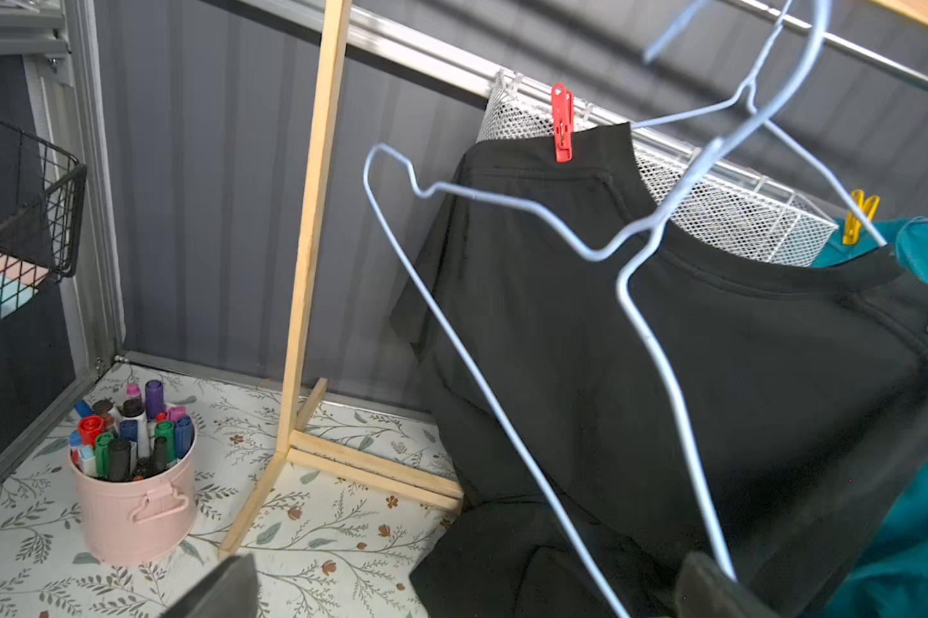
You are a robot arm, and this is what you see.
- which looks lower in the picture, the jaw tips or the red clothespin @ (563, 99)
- the jaw tips
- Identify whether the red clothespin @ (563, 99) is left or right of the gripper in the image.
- right
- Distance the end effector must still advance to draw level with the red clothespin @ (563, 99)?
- 32.8cm
